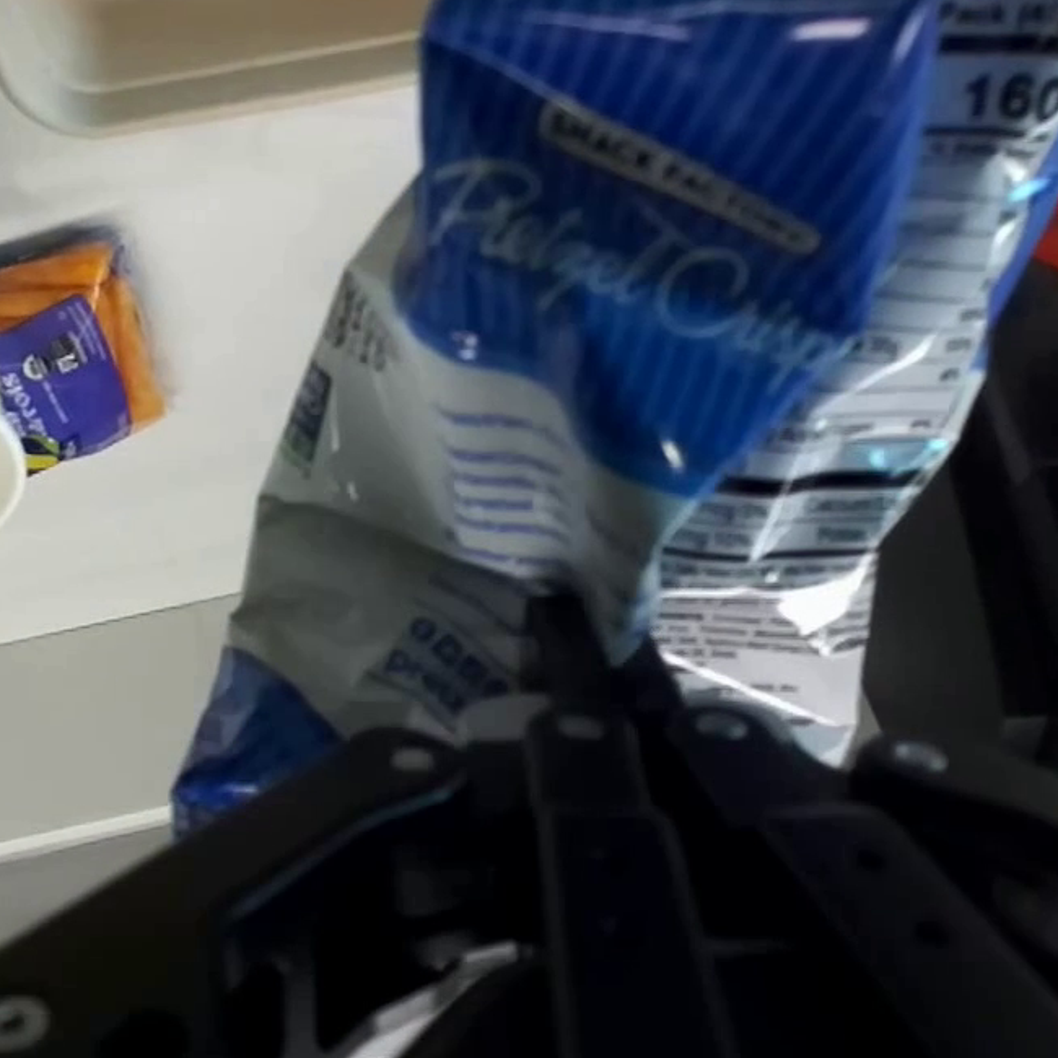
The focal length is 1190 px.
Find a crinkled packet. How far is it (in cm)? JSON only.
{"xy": [643, 381], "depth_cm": 12.9}
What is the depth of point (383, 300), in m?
0.142
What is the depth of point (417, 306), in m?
0.137
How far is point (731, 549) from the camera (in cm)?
14.5
